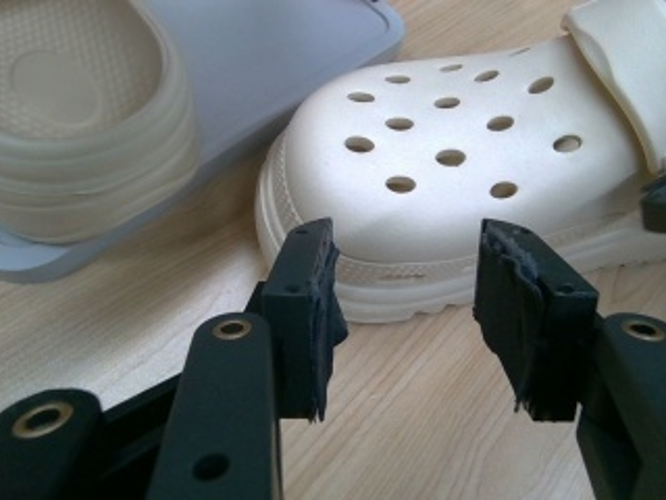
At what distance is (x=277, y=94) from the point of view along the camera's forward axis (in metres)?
0.23

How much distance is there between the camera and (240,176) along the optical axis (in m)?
0.21

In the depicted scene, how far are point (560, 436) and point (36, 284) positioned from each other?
21.6 cm

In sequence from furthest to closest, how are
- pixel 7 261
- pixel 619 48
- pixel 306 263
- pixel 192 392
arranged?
1. pixel 7 261
2. pixel 619 48
3. pixel 306 263
4. pixel 192 392

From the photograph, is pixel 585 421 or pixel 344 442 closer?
pixel 585 421

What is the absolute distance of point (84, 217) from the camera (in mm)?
153

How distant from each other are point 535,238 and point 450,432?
0.11 m

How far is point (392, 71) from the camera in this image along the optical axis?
0.571 ft

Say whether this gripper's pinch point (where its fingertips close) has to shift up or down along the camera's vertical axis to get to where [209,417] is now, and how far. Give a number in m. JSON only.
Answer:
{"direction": "down", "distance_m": 0.019}

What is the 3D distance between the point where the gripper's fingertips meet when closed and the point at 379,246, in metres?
0.04

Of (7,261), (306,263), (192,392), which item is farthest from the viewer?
(7,261)

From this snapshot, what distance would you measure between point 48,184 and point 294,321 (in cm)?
10.5

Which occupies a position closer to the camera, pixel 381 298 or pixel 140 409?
pixel 140 409

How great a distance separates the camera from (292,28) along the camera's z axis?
24.8 centimetres

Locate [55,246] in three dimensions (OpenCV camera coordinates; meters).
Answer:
(-0.101, -0.001, 0.170)

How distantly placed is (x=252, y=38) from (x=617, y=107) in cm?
17.8

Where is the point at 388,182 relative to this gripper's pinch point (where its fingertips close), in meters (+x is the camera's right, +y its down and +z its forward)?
(0.001, -0.024, 0.036)

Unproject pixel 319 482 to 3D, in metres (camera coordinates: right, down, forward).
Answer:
(-0.005, 0.082, 0.160)

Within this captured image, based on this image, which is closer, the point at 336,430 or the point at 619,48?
the point at 619,48

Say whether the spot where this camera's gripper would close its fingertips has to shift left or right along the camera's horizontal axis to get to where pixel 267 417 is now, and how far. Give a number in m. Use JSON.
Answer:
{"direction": "left", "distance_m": 0.025}

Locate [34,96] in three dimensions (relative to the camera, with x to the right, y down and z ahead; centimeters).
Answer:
(-10.4, -5.3, 16.4)

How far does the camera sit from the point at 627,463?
0.206 ft

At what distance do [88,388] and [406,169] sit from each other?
0.13m

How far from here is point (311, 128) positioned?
0.15m

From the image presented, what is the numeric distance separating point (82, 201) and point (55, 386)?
0.07 metres

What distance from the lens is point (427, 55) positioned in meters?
0.27

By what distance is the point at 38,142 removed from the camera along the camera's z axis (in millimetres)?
132
